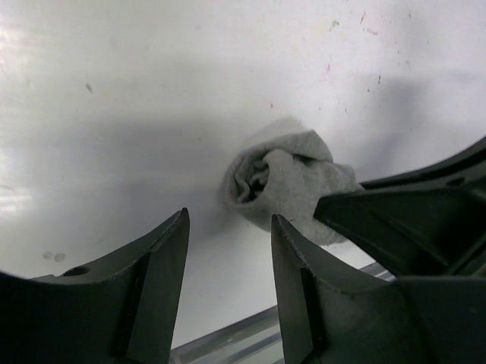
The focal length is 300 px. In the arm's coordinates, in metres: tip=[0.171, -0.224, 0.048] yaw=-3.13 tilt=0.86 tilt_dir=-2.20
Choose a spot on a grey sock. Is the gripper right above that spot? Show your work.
Grey sock: pixel (281, 176)
Where the gripper would land: (196, 201)
Error right in the image ~ 0.034 m
Error up in the image ~ 0.018 m
Image right, in the arm's axes = (cos(yaw), sin(yaw)) = (cos(-3.13), sin(-3.13)) = (-1.000, -0.012)
Image up, in the arm's axes = (-sin(yaw), cos(yaw)) = (0.012, -1.000)
Move = error right * image right + error up * image up = 0.034 * (-1.000, -0.012) + 0.018 * (0.012, -1.000) = (-0.034, -0.018) m
Goal = tip + move = (0.171, -0.224) + (-0.034, -0.018) = (0.137, -0.242) m
Distance to move = sqrt((-0.034)**2 + (-0.018)**2) = 0.038 m
Lined up (within 0.02 m)? 0.038 >= 0.02, so no
